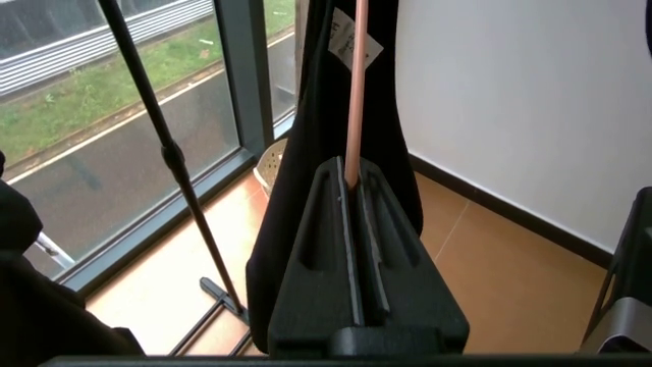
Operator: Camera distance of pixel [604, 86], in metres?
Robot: 0.979 metres or so.
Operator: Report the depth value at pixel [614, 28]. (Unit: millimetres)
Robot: Pixel [614, 28] sits about 879 millimetres away.
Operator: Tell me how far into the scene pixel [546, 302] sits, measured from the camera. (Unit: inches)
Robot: Roughly 50.1 inches.
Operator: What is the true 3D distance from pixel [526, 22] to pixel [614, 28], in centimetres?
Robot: Straight line: 21.3 centimetres.
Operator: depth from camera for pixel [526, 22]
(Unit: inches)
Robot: I'd say 38.8 inches.
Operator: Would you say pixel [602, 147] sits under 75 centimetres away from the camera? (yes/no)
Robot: no
